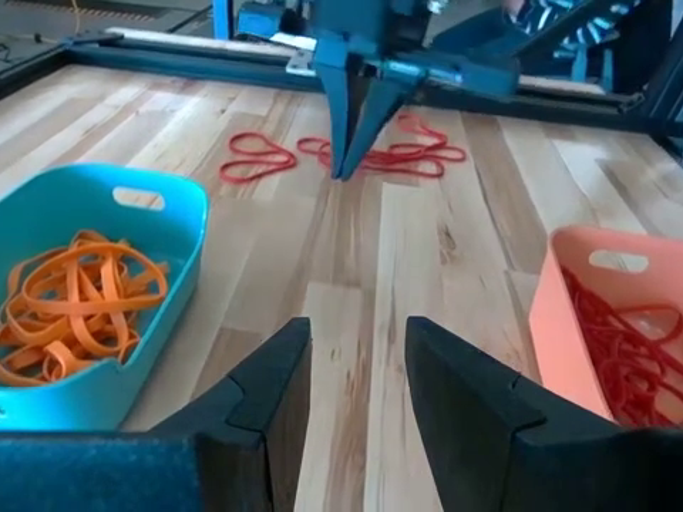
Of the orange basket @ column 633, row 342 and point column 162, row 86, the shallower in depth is the orange basket @ column 633, row 342.
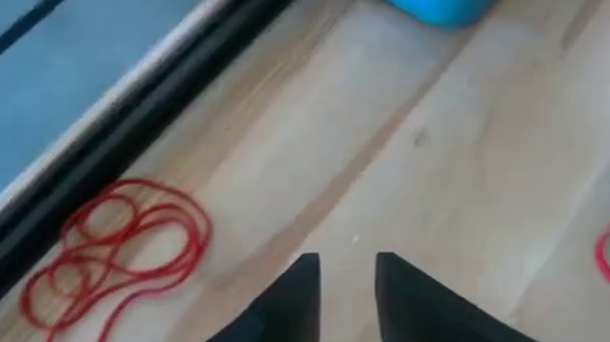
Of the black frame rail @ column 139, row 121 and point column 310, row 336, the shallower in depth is point column 310, row 336.
